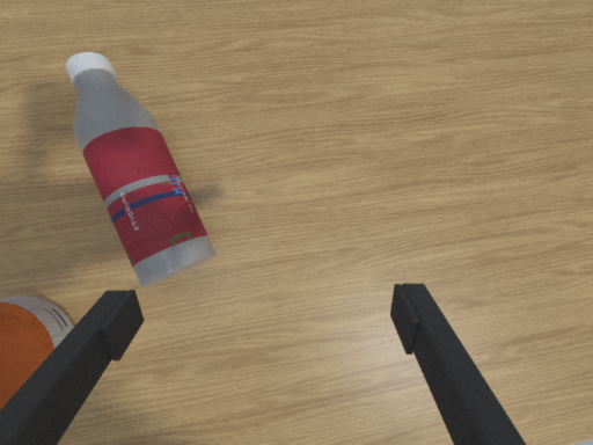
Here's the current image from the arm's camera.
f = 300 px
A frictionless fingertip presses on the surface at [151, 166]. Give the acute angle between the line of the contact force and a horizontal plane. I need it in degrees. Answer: 54
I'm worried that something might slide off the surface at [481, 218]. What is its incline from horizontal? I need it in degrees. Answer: 0
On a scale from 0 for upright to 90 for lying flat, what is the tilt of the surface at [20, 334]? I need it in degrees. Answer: 90
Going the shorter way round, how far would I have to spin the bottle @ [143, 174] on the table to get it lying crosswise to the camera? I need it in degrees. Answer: 65
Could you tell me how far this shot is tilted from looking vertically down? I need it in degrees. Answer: 8
